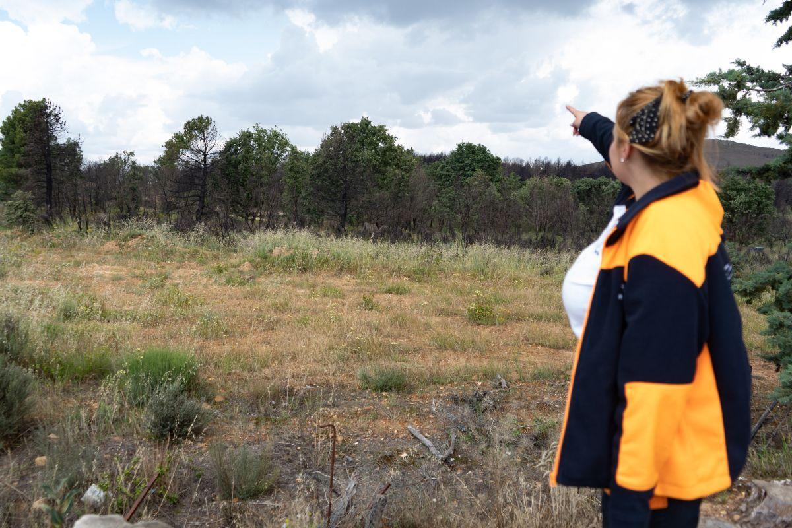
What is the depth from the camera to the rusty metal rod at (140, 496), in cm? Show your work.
Edge pixels: (159, 470), (125, 520)
Physical size across the view ≈ 25.1 cm
Size in the image = √((159 - 125)² + (520 - 470)²) = 60 px
Focal length ≈ 550 px
Depth = focal length · physical size / size in the image = 550 · 25.1 / 60 = 230.1 cm
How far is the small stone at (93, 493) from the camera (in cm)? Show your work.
Edge pixels: (98, 486), (85, 503)
Physical size across the view ≈ 11.6 cm
Size in the image = √((98 - 85)² + (503 - 486)²) = 21 px
Depth = focal length · physical size / size in the image = 550 · 11.6 / 21 = 303.8 cm
